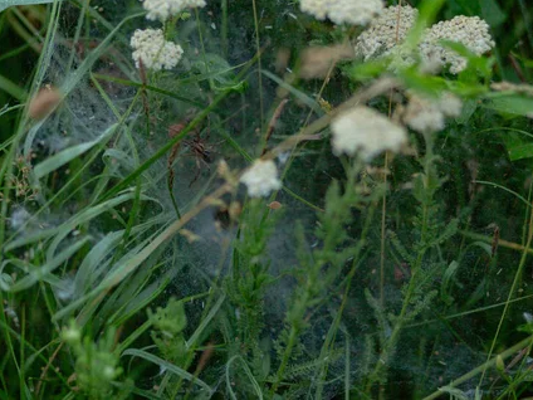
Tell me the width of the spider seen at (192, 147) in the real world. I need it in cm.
Maybe 3.0 cm.
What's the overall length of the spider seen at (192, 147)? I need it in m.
It measures roughly 0.043 m.
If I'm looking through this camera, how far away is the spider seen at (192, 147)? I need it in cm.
Roughly 83.4 cm.
